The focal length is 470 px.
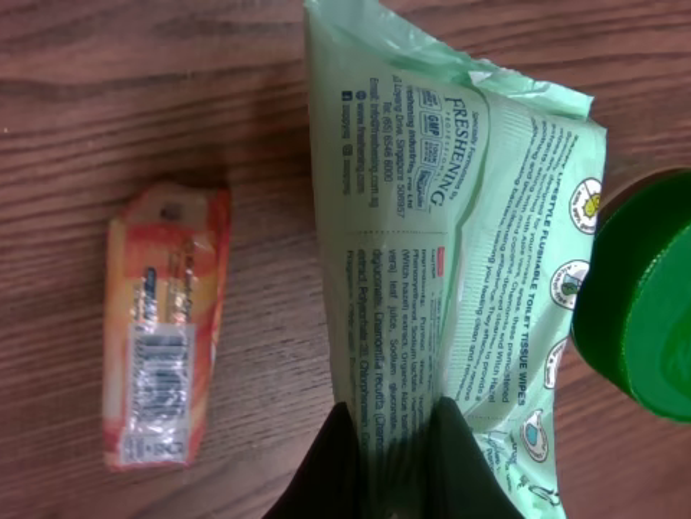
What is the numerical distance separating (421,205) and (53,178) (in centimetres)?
13.0

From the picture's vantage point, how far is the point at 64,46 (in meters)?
0.146

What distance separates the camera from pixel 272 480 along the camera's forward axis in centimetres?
21.0

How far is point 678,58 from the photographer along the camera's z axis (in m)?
0.172

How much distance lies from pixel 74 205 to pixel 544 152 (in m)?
0.147

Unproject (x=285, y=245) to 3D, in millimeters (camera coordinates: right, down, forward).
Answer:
(-22, -5, 175)

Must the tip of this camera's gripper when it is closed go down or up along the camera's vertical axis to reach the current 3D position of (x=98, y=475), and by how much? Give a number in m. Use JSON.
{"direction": "down", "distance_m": 0.054}

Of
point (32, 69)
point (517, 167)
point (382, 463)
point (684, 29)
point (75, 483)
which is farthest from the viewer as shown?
point (75, 483)

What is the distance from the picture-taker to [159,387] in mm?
130

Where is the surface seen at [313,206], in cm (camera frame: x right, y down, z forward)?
(-1.1, -1.9, 17.2)

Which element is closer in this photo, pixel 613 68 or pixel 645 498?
pixel 613 68

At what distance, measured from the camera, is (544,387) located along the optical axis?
0.111 m

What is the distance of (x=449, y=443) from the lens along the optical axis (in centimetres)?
7.1

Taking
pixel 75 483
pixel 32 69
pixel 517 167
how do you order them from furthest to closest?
1. pixel 75 483
2. pixel 32 69
3. pixel 517 167

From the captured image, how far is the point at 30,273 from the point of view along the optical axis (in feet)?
0.545

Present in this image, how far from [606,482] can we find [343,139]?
0.849ft

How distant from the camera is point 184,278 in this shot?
0.121 m

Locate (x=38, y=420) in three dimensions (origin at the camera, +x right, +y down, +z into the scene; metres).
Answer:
(-0.116, 0.061, 0.184)

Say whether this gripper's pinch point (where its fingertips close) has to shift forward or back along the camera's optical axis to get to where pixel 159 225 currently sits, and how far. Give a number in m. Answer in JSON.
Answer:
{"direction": "forward", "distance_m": 0.022}

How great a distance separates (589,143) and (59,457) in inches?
8.51

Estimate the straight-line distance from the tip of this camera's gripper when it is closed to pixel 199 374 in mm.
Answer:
62

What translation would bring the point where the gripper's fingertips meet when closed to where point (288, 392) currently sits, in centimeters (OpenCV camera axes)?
(-2.9, 2.1, 10.1)

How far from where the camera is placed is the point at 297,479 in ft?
0.211

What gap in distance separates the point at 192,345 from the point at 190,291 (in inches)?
0.63

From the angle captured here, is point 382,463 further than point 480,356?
No

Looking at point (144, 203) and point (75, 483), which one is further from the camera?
point (75, 483)

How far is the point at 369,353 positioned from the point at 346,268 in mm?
15
